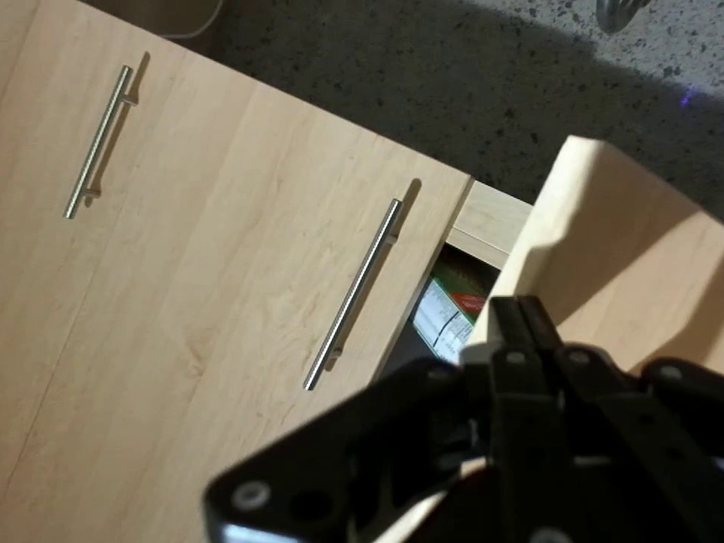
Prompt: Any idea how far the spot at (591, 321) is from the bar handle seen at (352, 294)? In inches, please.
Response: ~14.9 inches.

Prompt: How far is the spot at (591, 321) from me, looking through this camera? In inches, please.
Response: ~6.7 inches.

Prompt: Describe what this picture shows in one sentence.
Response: A black robot gripper is at an open light-wood cabinet door or drawer front, with a printed box partly visible inside and other wooden fronts with metal bar handles beside it.

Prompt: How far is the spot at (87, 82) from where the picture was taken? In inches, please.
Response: ~29.7 inches.

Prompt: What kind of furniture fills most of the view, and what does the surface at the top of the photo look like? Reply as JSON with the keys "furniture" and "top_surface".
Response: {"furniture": "light wood cabinets", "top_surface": "grey with dark speckles"}

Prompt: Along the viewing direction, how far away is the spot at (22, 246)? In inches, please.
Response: ~31.0 inches.

